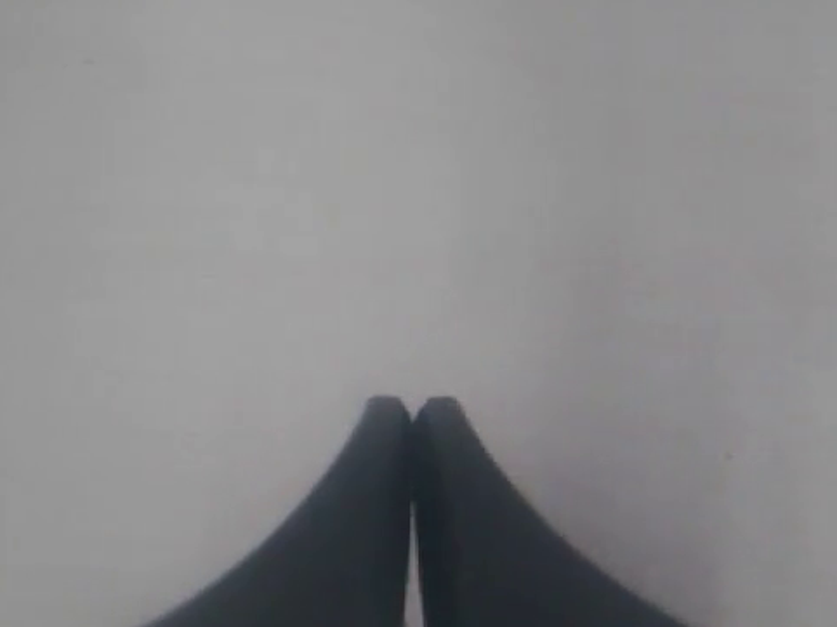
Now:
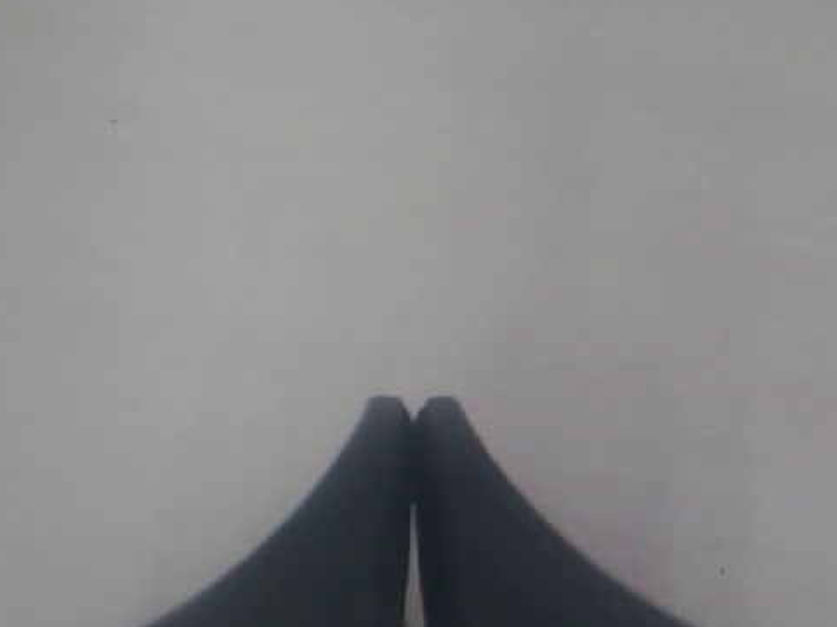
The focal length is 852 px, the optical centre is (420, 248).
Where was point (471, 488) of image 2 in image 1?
on the gripper
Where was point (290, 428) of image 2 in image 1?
[283, 347]
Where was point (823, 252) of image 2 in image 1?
[808, 118]
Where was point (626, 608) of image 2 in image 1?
on the gripper
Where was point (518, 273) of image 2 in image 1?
[495, 173]
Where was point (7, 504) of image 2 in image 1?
[25, 443]
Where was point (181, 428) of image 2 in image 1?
[179, 356]
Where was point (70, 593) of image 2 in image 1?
[92, 518]
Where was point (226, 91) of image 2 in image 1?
[189, 19]
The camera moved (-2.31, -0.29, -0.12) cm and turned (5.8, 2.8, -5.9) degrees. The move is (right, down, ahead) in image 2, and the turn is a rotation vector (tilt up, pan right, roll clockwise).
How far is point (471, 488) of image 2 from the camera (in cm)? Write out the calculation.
Match in image 1: it moves with the camera, so can't triangulate
Depth by eye ≈ 8.9 cm
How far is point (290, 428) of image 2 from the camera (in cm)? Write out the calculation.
Match in image 1: (283, 347)
Lens distortion: small
Corrected for the turn = (283, 347) rotated by (-5.8, -2.8, 5.9) degrees = (223, 420)
Disparity in x = 223 − 290 = -67 px
Pixels from centre = 223 − 420 = -197 px
Depth = (focal length × move right − pixels from centre × move ahead) ÷ disparity = (852 × (-2.31) − (-197) × (-0.12)) ÷ (-67) = (-1968.12 − 23.64) ÷ (-67) = -1991.76 ÷ (-67) = 29.7 cm
